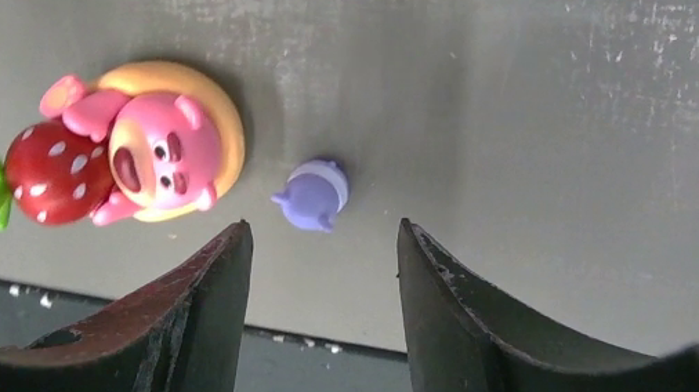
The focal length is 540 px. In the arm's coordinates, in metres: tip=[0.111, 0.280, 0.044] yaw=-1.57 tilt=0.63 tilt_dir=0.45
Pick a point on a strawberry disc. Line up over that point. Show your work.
Strawberry disc: pixel (159, 156)
Where the gripper would land: (347, 202)
Error right in the image ≈ -0.050 m
Error up in the image ≈ 0.017 m
Image right, in the arm's axes = (cos(yaw), sin(yaw)) = (cos(-1.57), sin(-1.57)) = (0.001, -1.000)
Image up, in the arm's axes = (-sin(yaw), cos(yaw)) = (1.000, 0.001)
Move = error right × image right + error up × image up = -0.050 × (0.001, -1.000) + 0.017 × (1.000, 0.001) = (0.017, 0.050) m
Goal = tip + move = (0.111, 0.280) + (0.017, 0.050) = (0.128, 0.330) m
Length of the move = √(0.017² + 0.050²) = 0.053 m
Lined up to begin with (within 0.02 m)? 0.053 ≥ 0.02, so no
